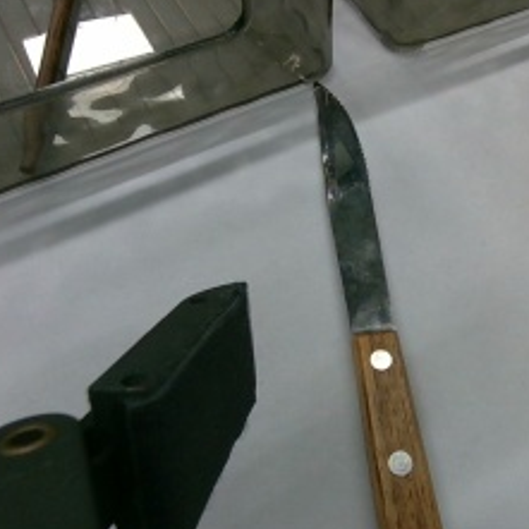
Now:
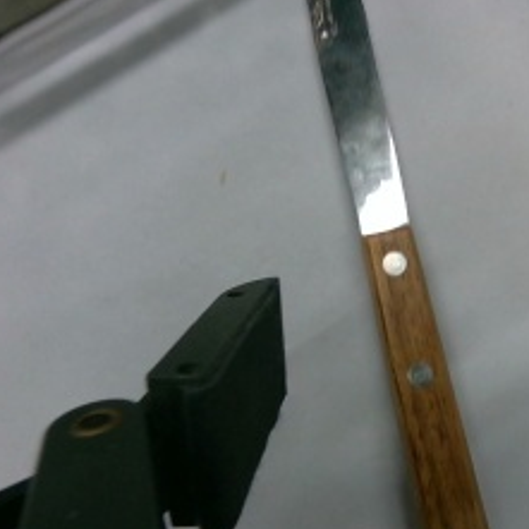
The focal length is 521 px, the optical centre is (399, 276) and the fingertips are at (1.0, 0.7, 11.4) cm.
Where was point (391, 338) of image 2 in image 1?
[374, 427]
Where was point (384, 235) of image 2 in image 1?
[373, 336]
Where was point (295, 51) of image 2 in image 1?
[308, 192]
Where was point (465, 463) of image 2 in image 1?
out of view
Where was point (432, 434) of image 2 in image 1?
[410, 523]
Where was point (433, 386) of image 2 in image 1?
[413, 475]
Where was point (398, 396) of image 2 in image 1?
[377, 479]
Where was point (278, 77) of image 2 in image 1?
[292, 210]
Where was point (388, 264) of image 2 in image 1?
[375, 359]
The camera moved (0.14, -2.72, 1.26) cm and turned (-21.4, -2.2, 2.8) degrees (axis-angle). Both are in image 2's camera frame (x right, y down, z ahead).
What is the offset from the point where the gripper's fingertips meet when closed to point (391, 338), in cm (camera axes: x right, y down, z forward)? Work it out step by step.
Same point in image 1: (374, 427)
Lens distortion: small
Corrected for the turn = (374, 427) rotated by (21.4, 2.2, -2.8) degrees = (397, 229)
Shift in y = 229 - 338 = -109 px
Pixels from centre = 229 - 276 = -47 px
Depth = (focal length * move down - pixels from centre * move ahead) / shift = (521 * (-2.72) - (-47) * 1.26) / (-109) = (-1417.12 - (-59.22)) / (-109) = -1357.9 / (-109) = 12.5 cm
Right of the camera = (x - centre x) * depth / focal length = (391 - 399) * 12.5 / 521 = -0.2 cm
Down from the camera = (y - centre y) * depth / focal length = (338 - 276) * 12.5 / 521 = 1.5 cm
From the fingertips = (right, down, depth) - fingertips = (-0.2, 1.5, 12.5) - (1.0, 0.7, 11.4) = (-1.2, 0.8, 1.1) cm
Between the fingers? maybe
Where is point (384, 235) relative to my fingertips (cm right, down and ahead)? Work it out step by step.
Same point in image 1: (373, 336)
Lens distortion: small
Corrected for the turn = (373, 336) rotated by (21.4, 2.2, -2.8) degrees = (391, 139)
Shift in y = 139 - 235 = -96 px
Pixels from centre = 139 - 276 = -137 px
Depth = (focal length * move down - pixels from centre * move ahead) / shift = (521 * (-2.72) - (-137) * 1.26) / (-96) = (-1417.12 - (-172.62)) / (-96) = -1244.5 / (-96) = 13.0 cm
Right of the camera = (x - centre x) * depth / focal length = (384 - 399) * 13.0 / 521 = -0.4 cm
Down from the camera = (y - centre y) * depth / focal length = (235 - 276) * 13.0 / 521 = -1.0 cm
From the fingertips = (right, down, depth) - fingertips = (-0.4, -1.0, 13.0) - (1.0, 0.7, 11.4) = (-1.4, -1.7, 1.6) cm
Between the fingers? no
